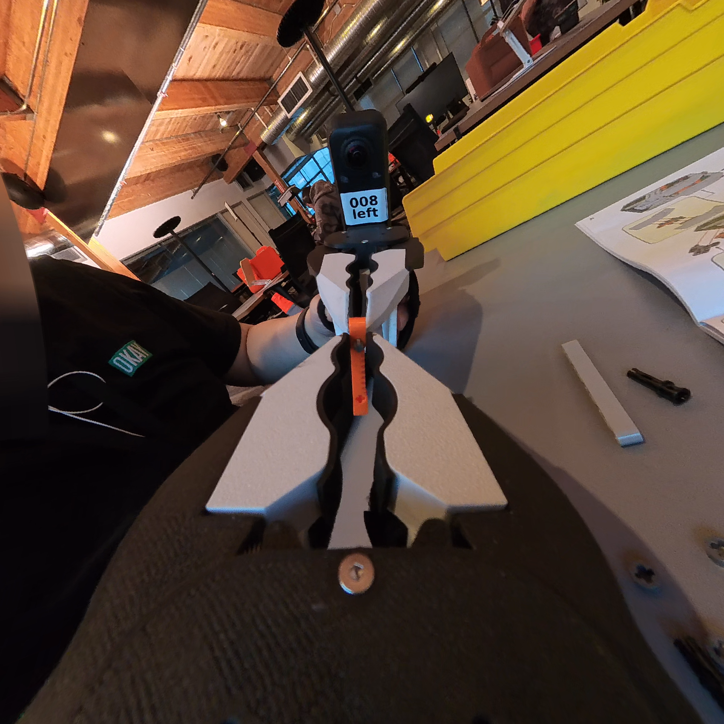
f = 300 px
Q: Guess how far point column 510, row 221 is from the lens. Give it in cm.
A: 35.8 centimetres
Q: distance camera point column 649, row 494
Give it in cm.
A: 11.0 centimetres
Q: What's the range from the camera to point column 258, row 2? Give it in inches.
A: 157.4 inches
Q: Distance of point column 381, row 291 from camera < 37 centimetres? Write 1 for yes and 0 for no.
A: 1
